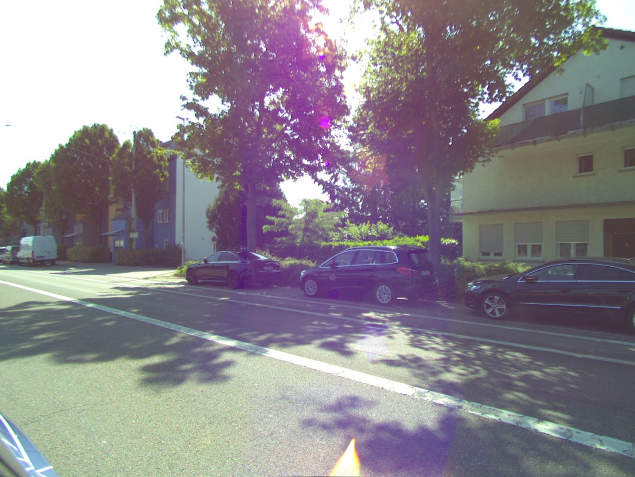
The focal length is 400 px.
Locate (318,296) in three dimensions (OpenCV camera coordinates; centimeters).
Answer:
(4, 179, 1258)

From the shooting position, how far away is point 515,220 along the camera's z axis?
60.6 feet

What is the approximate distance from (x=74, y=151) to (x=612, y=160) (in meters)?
41.9

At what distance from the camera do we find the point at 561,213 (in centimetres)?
1693

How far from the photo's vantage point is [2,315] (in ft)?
28.1

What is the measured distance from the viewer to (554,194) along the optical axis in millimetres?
17143

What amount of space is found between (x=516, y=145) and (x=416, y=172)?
23.1 feet

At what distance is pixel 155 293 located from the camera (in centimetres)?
1332

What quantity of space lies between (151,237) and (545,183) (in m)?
32.8

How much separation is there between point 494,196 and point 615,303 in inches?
502

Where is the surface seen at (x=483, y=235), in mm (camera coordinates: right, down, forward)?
(8372, -135, 19702)

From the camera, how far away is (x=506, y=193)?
1879 centimetres

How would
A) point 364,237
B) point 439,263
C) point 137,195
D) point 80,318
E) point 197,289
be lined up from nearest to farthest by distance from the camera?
point 80,318 → point 439,263 → point 197,289 → point 364,237 → point 137,195

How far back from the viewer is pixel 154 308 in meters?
9.65

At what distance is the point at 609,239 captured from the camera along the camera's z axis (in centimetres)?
1585

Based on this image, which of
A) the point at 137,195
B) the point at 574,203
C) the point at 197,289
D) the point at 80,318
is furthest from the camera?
the point at 137,195

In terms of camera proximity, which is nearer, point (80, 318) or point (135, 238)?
point (80, 318)

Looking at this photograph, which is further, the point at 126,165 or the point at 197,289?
the point at 126,165

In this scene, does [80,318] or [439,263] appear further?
[439,263]

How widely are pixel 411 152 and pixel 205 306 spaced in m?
7.45

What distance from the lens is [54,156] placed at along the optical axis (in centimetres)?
3887

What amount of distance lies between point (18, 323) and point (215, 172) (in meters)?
16.0

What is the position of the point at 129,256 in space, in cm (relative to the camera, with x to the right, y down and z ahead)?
(-1492, 137, 3180)
